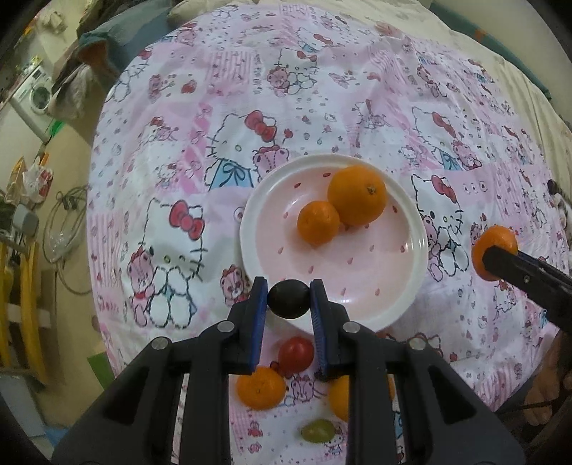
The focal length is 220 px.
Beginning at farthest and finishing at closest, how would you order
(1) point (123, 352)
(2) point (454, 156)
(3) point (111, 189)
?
(2) point (454, 156)
(3) point (111, 189)
(1) point (123, 352)

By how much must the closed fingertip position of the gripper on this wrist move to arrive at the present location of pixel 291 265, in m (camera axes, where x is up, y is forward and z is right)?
(-0.002, 0.089, 0.005)

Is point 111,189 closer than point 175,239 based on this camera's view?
No

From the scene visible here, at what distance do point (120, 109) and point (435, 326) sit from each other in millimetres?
519

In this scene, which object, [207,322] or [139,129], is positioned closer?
[207,322]

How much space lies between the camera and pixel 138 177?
229 mm

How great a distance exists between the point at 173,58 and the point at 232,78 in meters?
0.13

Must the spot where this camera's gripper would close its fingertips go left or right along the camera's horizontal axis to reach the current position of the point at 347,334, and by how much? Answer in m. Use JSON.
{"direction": "right", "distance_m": 0.023}

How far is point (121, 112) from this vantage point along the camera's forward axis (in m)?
0.23

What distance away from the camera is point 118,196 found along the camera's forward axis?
23.8 centimetres

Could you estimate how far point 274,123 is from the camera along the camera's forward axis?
0.27 metres

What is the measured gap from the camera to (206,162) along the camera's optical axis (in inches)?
9.68

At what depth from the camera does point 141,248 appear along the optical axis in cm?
19.7

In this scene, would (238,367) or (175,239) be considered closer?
(238,367)

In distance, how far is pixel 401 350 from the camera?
0.218 ft

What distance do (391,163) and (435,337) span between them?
0.23m

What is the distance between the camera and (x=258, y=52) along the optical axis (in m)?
0.33

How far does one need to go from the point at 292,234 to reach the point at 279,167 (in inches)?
2.91

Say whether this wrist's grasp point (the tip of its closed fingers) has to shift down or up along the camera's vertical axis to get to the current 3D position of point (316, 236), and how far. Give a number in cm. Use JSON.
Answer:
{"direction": "up", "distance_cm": 2.8}

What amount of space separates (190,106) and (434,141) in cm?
39.0

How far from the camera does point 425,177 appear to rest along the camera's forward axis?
0.816 ft

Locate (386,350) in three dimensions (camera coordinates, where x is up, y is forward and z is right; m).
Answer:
(-0.045, 0.068, 0.037)

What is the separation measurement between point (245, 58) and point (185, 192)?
11.98 inches

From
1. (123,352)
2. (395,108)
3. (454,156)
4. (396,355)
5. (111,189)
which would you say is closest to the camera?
(396,355)

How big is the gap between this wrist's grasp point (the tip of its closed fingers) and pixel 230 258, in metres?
0.09

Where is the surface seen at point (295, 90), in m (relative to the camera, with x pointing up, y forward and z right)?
(0.225, 0.306, 0.014)

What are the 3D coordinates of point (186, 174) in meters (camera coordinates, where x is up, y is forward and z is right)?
(0.065, 0.234, -0.118)
